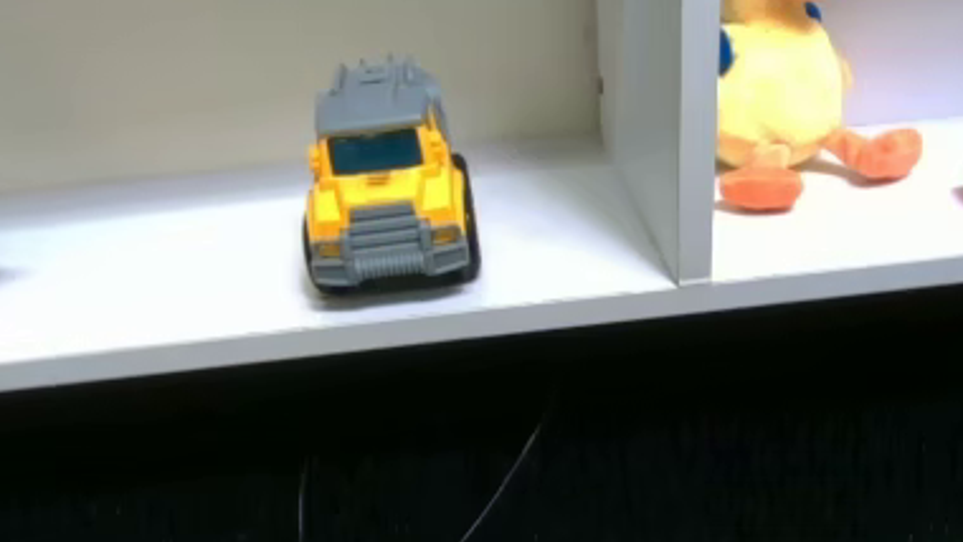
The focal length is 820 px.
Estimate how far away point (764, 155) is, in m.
0.348
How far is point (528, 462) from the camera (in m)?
0.368
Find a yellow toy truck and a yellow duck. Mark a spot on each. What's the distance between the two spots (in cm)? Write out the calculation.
Yellow toy truck: at (386, 231), depth ≈ 28.2 cm
Yellow duck: at (786, 77), depth ≈ 34.1 cm
Difference in the image plane ≈ 17.4 cm
Depth difference = 34.1 − 28.2 = 5.9 cm
Straight-line distance = √(difference in the image plane² + depth difference²) = √(17.4² + 5.9²) = 18.4 cm
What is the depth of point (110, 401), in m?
0.443
